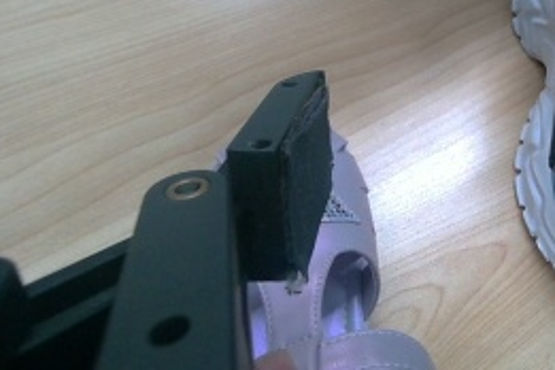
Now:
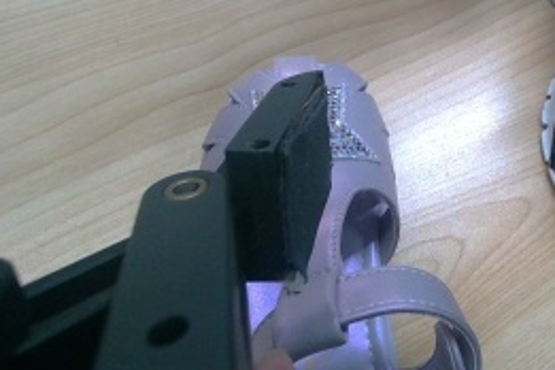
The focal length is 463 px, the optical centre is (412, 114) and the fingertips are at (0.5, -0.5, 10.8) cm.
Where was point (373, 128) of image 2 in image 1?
[352, 187]
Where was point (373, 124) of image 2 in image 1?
[352, 183]
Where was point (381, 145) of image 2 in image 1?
[360, 203]
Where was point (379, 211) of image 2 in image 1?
[361, 265]
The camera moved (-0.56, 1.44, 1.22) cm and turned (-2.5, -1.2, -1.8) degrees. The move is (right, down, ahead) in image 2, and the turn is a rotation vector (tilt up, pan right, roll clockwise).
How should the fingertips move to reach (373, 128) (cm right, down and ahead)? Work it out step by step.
Same point in image 1: (352, 187)
Lens distortion: small
Corrected for the turn = (352, 187) rotated by (2.5, 1.2, 1.8) degrees = (360, 165)
Disparity in y = 165 − 128 = 37 px
Pixels from centre = 165 − 114 = 51 px
Depth = (focal length × move down − pixels from centre × move ahead) ÷ disparity = (463 × 1.44 − 51 × 1.22) ÷ 37 = (666.72 − 62.22) ÷ 37 = 604.5 ÷ 37 = 16.3 cm
Right of the camera = (x − centre x) × depth ÷ focal length = (373 − 412) × 16.3 ÷ 463 = -1.4 cm
Down from the camera = (y − centre y) × depth ÷ focal length = (128 − 114) × 16.3 ÷ 463 = 0.5 cm
Offset = (right, down, depth) − fingertips = (-1.4, 0.5, 16.3) − (0.5, -0.5, 10.8) = (-1.9, 1.0, 5.5) cm
Between the fingers? no
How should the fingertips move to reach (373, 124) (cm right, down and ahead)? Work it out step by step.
Same point in image 1: (352, 183)
Lens distortion: small
Corrected for the turn = (352, 183) rotated by (2.5, 1.2, 1.8) degrees = (360, 161)
Disparity in y = 161 − 124 = 37 px
Pixels from centre = 161 − 114 = 47 px
Depth = (focal length × move down − pixels from centre × move ahead) ÷ disparity = (463 × 1.44 − 47 × 1.22) ÷ 37 = (666.72 − 57.34) ÷ 37 = 609.38 ÷ 37 = 16.5 cm
Right of the camera = (x − centre x) × depth ÷ focal length = (373 − 412) × 16.5 ÷ 463 = -1.4 cm
Down from the camera = (y − centre y) × depth ÷ focal length = (124 − 114) × 16.5 ÷ 463 = 0.4 cm
Offset = (right, down, depth) − fingertips = (-1.4, 0.4, 16.5) − (0.5, -0.5, 10.8) = (-1.9, 0.9, 5.7) cm
Between the fingers? no
